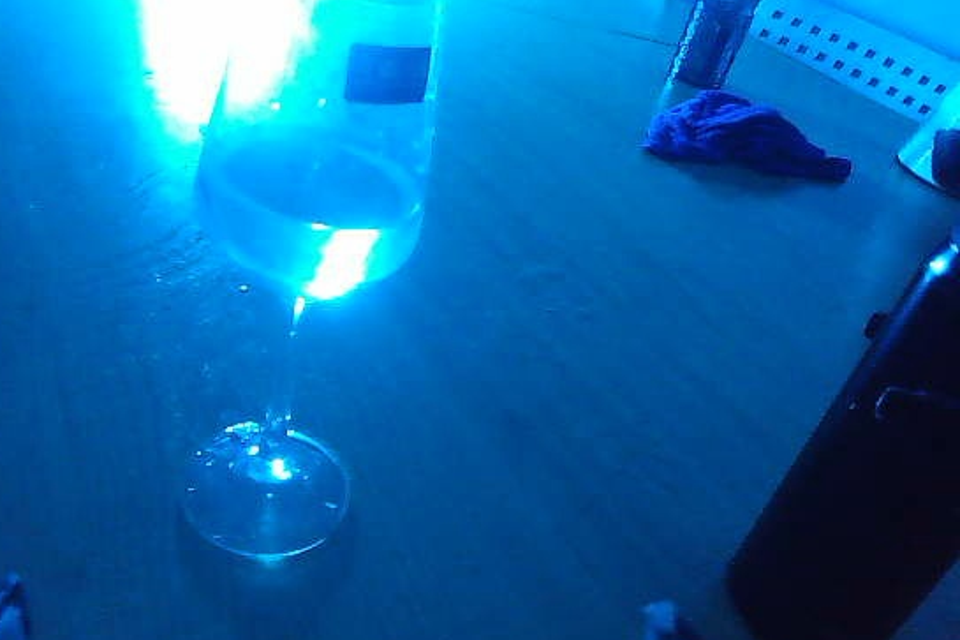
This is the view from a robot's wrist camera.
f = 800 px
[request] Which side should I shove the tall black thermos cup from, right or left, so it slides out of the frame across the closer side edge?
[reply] left
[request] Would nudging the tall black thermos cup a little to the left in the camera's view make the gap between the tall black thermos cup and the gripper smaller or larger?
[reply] smaller
